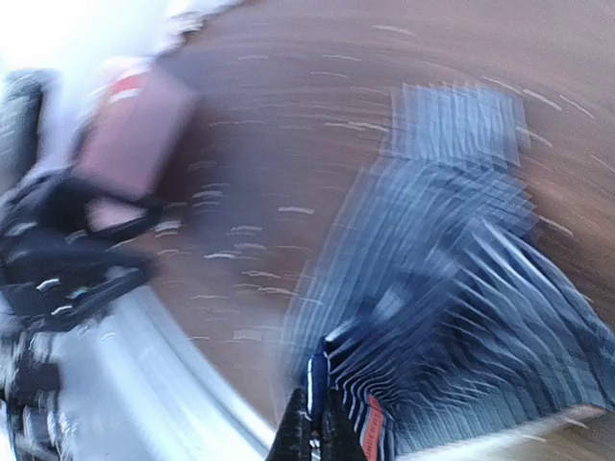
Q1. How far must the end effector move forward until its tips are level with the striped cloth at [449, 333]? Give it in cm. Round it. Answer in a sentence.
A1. In the gripper's forward direction, the gap from the tips to the striped cloth at [449, 333] measures 6 cm.

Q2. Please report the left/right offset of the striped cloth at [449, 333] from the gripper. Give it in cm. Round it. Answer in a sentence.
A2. The left-right offset of the striped cloth at [449, 333] with respect to the end effector is 7 cm right.

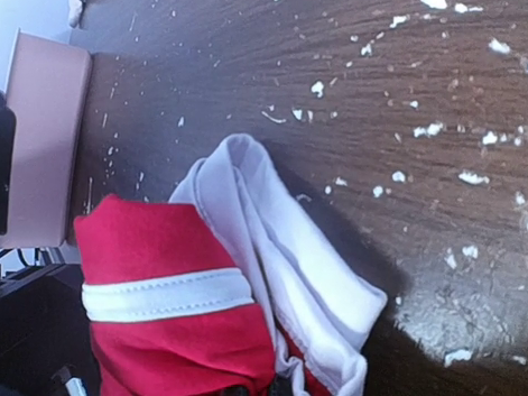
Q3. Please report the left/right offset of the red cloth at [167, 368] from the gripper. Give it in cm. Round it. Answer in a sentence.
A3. The left-right offset of the red cloth at [167, 368] with respect to the end effector is 2 cm left.

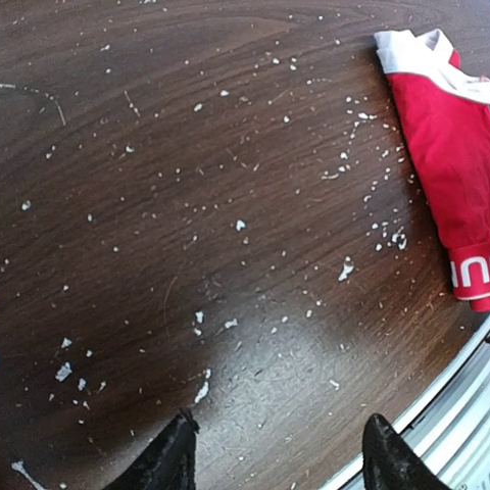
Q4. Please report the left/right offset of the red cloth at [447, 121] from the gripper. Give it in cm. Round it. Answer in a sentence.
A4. The left-right offset of the red cloth at [447, 121] with respect to the end effector is 12 cm right.

